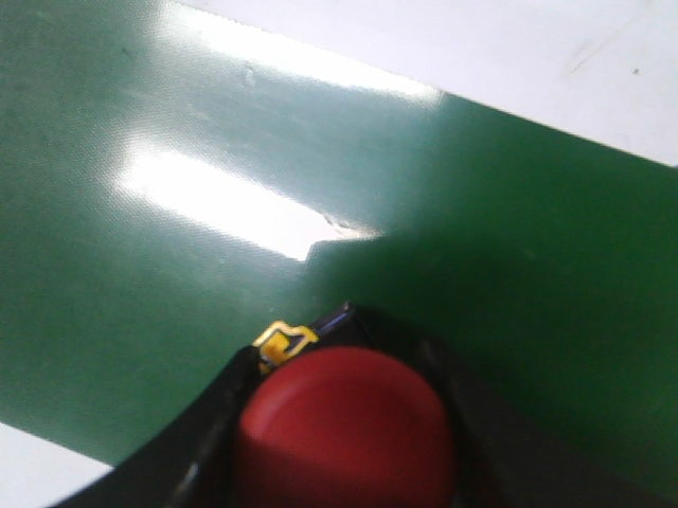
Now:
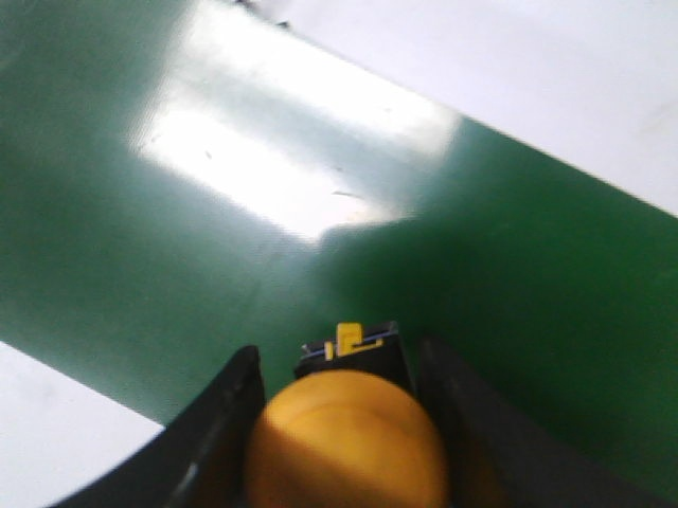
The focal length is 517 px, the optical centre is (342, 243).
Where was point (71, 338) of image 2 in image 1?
out of view
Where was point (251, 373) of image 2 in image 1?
on the gripper
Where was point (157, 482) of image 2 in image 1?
on the gripper
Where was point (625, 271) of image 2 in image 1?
[535, 212]
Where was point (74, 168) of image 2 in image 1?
out of view
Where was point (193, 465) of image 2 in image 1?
on the gripper
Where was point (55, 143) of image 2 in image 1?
out of view
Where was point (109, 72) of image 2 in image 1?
out of view
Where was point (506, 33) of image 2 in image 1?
out of view
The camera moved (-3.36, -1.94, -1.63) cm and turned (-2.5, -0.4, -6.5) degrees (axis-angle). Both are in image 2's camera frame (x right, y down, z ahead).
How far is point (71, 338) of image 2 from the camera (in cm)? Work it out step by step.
Same point in image 1: out of view, so can't triangulate
Depth ~ 19.4 cm
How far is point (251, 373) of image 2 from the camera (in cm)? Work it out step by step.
Same point in image 1: it moves with the camera, so can't triangulate
Depth ~ 9.9 cm
